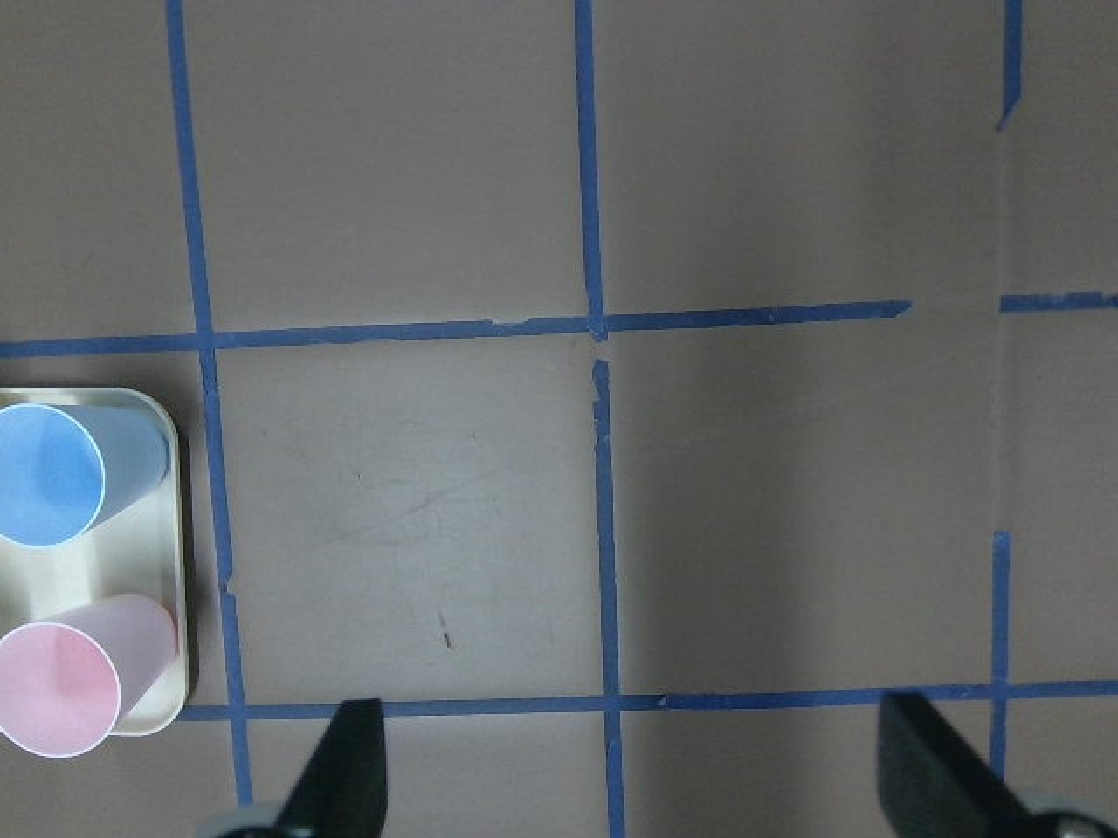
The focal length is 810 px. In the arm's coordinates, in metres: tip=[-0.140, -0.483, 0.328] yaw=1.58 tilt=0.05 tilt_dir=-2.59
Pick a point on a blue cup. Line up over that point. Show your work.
Blue cup: pixel (53, 482)
Going straight down, the gripper lands at: (603, 477)
Offset right in the picture ~ -0.324 m
Offset up in the picture ~ 0.008 m
Picture right, in the arm's axes = (cos(yaw), sin(yaw)) = (cos(1.58), sin(1.58)) = (-0.009, 1.000)
Picture up, in the arm's axes = (-sin(yaw), cos(yaw)) = (-1.000, -0.009)
Move = offset right * picture right + offset up * picture up = -0.324 * (-0.009, 1.000) + 0.008 * (-1.000, -0.009) = (-0.005, -0.324) m
Goal = tip + move = (-0.140, -0.483) + (-0.005, -0.324) = (-0.145, -0.807) m
Distance to move = sqrt((-0.005)**2 + (-0.324)**2) = 0.324 m
Lined up to begin with (within 0.02 m)? 0.324 >= 0.02, so no
